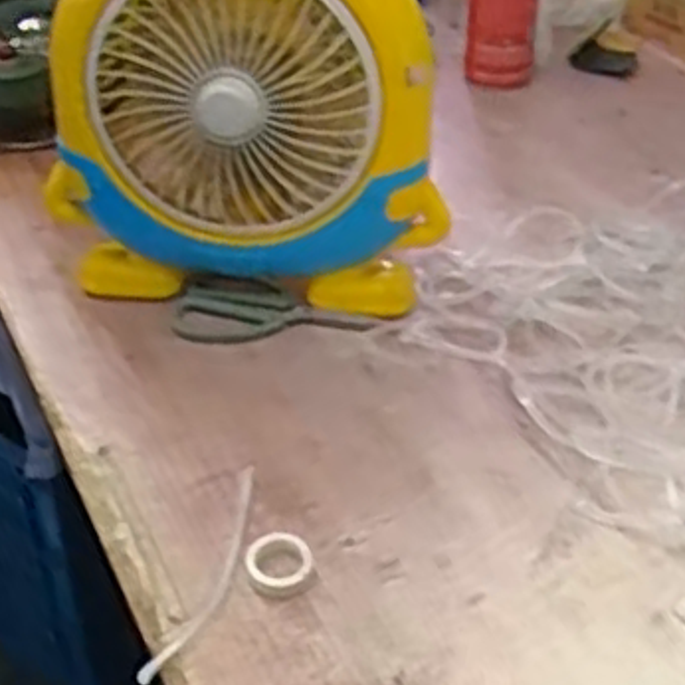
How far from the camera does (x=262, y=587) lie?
1.947ft

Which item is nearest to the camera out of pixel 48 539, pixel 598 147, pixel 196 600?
pixel 196 600

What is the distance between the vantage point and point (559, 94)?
3.481 ft

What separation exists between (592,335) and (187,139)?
296 mm

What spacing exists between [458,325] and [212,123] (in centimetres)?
20.7

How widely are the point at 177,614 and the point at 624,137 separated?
0.64 metres

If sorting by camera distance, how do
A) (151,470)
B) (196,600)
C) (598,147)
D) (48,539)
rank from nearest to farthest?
(196,600) → (151,470) → (598,147) → (48,539)

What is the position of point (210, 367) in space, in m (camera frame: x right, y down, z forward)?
(-0.085, 0.016, 0.733)

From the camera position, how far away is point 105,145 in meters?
0.75

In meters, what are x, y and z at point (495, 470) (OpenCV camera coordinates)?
(0.090, 0.074, 0.665)

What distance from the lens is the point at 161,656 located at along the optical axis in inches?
22.19

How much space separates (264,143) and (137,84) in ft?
0.32

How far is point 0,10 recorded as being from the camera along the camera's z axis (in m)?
1.03

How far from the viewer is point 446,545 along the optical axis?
2.034 ft

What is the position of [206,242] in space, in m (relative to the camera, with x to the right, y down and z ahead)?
(-0.092, -0.068, 0.761)

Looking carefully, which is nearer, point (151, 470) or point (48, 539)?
point (151, 470)

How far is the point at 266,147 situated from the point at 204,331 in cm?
13.3

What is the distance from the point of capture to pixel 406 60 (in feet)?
2.23

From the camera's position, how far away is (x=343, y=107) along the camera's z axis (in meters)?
0.70

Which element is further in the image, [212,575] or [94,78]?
[94,78]

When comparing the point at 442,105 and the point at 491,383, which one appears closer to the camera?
the point at 491,383

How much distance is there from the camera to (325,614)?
22.97 inches

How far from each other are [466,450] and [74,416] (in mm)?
240
